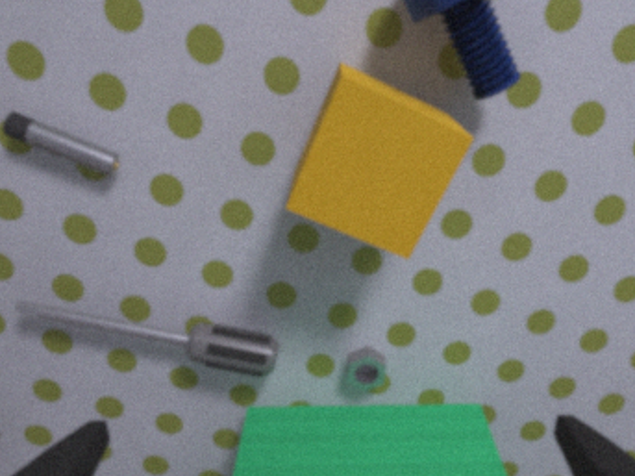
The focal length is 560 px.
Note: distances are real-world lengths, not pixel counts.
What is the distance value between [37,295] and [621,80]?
0.29 m

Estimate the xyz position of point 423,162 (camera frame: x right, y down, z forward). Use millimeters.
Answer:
(38, -27, 202)

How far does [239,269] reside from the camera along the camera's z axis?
27.6 cm

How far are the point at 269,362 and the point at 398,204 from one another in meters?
0.11

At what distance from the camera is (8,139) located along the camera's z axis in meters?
0.26

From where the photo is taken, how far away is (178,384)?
0.989ft

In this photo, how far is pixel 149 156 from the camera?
256 millimetres

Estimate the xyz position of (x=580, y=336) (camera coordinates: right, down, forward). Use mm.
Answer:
(139, 52, 285)

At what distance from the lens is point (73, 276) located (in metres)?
0.28

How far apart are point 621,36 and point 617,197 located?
71 millimetres

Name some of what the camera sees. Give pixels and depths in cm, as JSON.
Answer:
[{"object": "screwdriver", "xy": [200, 343], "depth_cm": 27.0}, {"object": "battery", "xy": [60, 143], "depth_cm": 24.5}, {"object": "nut", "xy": [371, 376], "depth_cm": 29.1}, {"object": "bolt", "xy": [471, 13], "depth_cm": 20.5}, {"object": "block", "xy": [376, 163], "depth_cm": 20.2}]

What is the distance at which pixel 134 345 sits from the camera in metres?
0.29

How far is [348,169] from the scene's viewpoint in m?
0.20

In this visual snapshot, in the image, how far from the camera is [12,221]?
0.27m
